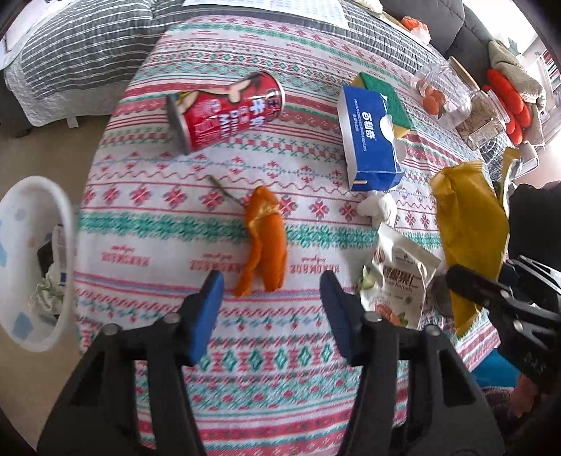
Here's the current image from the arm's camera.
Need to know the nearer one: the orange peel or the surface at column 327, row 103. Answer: The orange peel.
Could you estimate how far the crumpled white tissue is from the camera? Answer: 0.171 m.
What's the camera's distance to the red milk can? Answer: 0.127 m.
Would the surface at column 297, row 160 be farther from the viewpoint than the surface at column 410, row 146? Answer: No.
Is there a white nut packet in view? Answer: Yes.
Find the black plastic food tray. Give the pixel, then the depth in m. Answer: I don't see a black plastic food tray.
